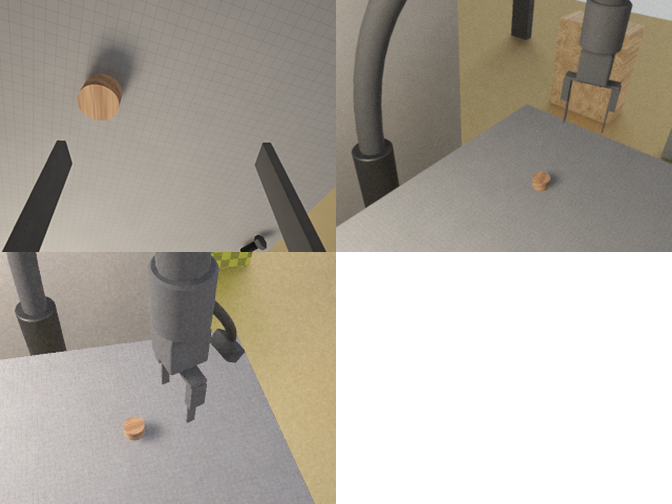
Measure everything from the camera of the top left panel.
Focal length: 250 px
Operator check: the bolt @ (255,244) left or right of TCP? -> Right
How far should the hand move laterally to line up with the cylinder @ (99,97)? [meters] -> Left: 0.056 meters
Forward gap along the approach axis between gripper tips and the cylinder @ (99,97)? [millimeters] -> 116 millimeters
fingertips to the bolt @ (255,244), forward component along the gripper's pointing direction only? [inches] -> 4.4 inches
